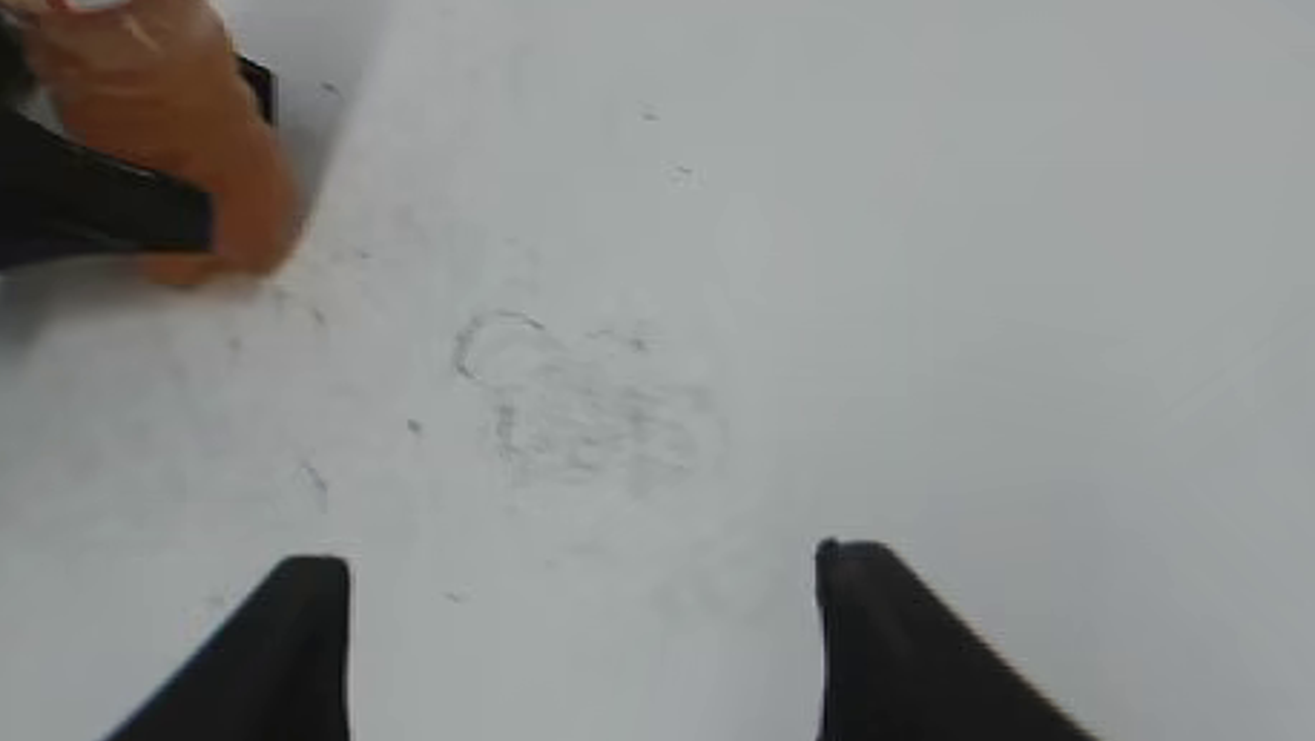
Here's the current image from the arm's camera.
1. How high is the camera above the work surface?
about 36.5 centimetres
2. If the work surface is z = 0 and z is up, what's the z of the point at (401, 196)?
about 0.0 centimetres
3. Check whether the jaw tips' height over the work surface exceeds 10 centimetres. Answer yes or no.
yes
